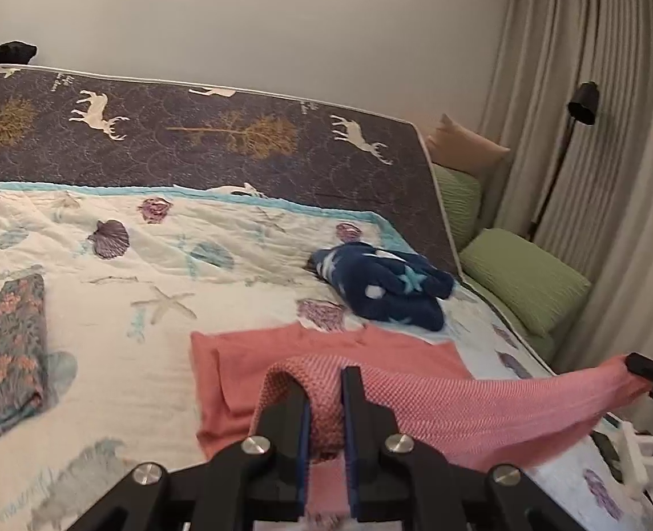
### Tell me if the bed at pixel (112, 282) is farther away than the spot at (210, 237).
no

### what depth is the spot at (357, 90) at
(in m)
1.368 metres

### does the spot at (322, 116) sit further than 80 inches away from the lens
no

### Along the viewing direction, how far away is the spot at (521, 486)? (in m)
0.058 metres

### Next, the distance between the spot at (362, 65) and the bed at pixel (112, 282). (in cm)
130.5 centimetres

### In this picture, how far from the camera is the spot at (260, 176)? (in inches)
41.1 inches

